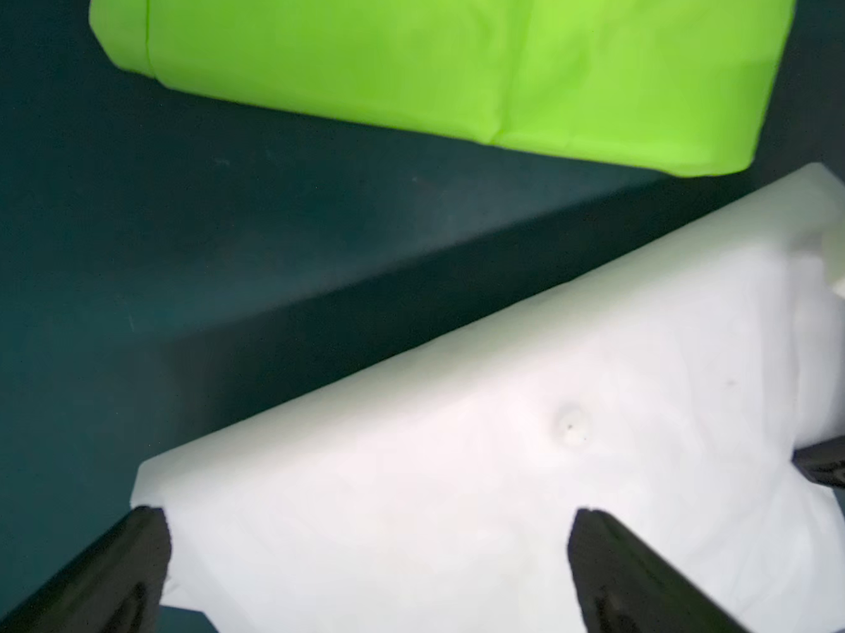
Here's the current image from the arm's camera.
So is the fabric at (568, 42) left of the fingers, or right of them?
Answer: right
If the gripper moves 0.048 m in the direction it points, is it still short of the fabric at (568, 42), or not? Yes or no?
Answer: yes
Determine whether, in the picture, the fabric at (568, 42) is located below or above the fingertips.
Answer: above
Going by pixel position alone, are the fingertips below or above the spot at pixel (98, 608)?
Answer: above
